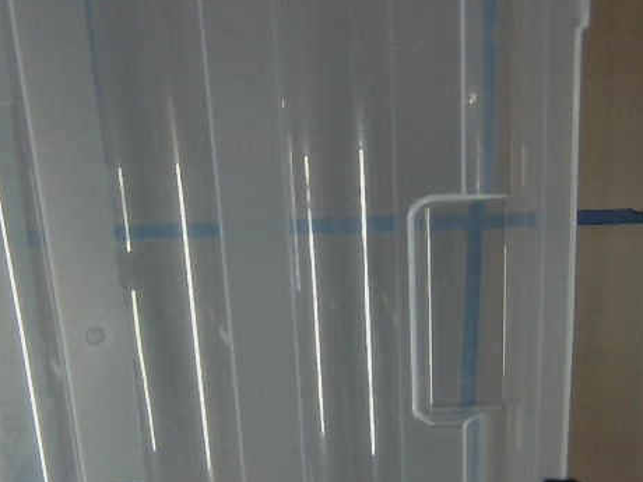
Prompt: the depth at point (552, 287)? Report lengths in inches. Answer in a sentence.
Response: From where the picture was taken, point (552, 287) is about 8.9 inches away.

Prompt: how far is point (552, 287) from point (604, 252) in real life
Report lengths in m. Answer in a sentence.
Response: The 3D distance between point (604, 252) and point (552, 287) comes to 0.231 metres.

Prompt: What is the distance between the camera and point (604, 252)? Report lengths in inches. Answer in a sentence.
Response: Point (604, 252) has a depth from the camera of 17.0 inches.

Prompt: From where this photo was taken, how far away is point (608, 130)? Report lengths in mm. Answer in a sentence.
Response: Seen from the camera, point (608, 130) lies at a depth of 415 millimetres.

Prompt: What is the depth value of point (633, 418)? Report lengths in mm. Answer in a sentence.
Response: The depth of point (633, 418) is 457 millimetres.

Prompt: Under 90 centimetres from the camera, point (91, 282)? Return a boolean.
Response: true

